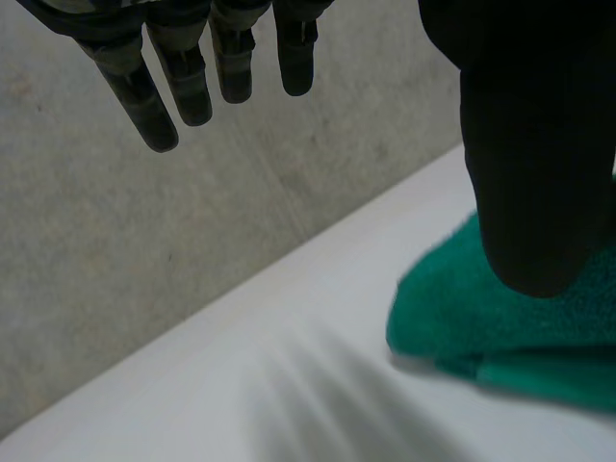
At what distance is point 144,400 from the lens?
0.441 metres

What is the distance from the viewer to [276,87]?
0.637 m

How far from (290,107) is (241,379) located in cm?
45.1

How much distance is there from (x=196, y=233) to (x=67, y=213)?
0.607ft

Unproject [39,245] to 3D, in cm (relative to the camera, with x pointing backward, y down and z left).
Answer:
(-54.0, 1.7, 38.8)

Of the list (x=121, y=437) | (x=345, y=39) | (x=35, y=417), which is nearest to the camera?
(x=121, y=437)

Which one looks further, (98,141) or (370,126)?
(370,126)

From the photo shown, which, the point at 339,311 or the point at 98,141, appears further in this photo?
the point at 98,141

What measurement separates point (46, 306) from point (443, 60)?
0.818 metres

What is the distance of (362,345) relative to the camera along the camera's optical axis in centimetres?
35.4

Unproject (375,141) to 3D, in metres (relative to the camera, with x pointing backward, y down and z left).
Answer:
(-0.709, -0.173, -0.126)

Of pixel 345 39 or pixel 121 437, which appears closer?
pixel 121 437

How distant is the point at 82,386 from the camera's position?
56.8 centimetres

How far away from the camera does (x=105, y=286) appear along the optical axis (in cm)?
57.3

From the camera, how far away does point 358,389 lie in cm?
30.7

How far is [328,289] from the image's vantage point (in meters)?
0.478

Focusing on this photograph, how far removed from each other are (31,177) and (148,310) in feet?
0.832

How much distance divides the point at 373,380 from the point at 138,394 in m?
0.315

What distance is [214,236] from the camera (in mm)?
621

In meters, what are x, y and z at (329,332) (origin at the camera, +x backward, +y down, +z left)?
(-0.395, 0.103, -0.022)

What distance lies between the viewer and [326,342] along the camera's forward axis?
381mm

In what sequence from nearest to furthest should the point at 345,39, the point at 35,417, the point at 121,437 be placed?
the point at 121,437 < the point at 35,417 < the point at 345,39

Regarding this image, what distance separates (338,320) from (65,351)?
0.433 meters
